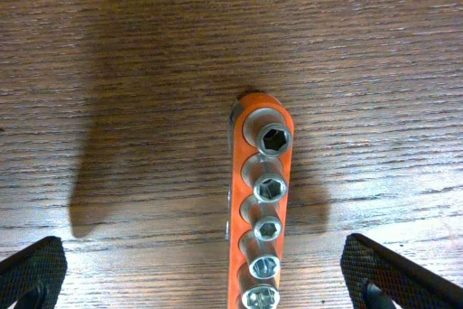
lateral delta fingertips to the orange socket rail at (260, 118)
(Unit: cm) Reply in plain English.
My estimate is 1.5 cm to the right.
For the orange socket rail at (260, 118), give the up-or-down offset from the gripper's boresight in the wrist image. (Unit: cm) Reply in plain English.
Jog 4.6 cm up.
